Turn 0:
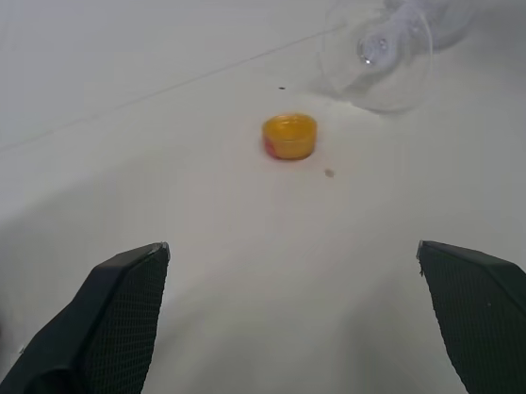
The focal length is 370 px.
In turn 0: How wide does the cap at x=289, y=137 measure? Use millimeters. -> A gripper closing on the cap at x=289, y=137 needs an opening of about 28 millimeters.
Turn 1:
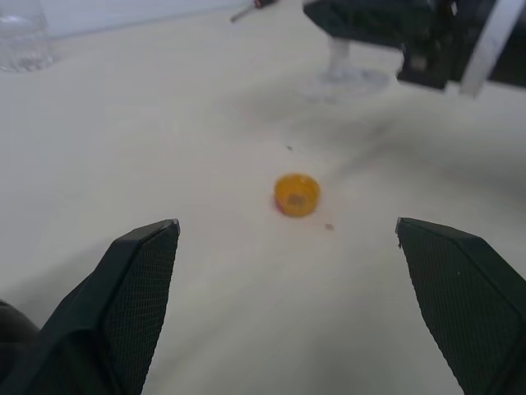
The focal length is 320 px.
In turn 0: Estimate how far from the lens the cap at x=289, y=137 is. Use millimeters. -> The distance between the lens and the cap at x=289, y=137 is 202 millimeters.
